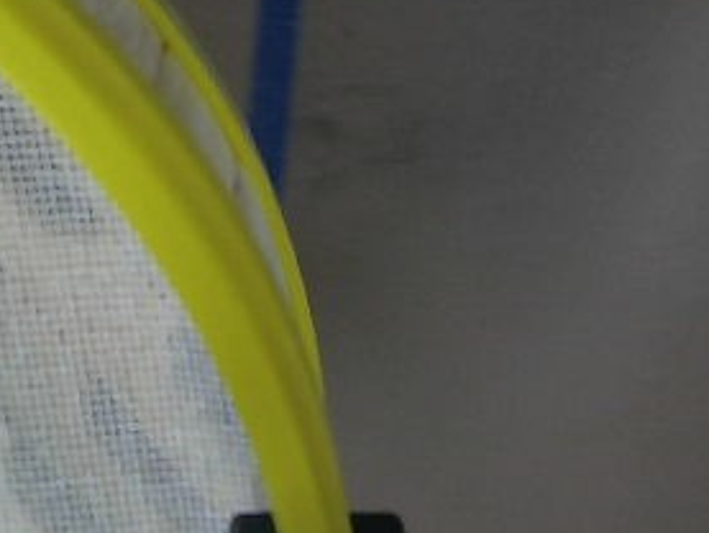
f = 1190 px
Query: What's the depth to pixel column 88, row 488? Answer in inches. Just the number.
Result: 7.3
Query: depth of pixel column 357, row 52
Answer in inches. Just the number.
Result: 10.9
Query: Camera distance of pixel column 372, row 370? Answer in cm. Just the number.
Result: 31.5
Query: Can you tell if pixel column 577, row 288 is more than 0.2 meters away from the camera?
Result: yep
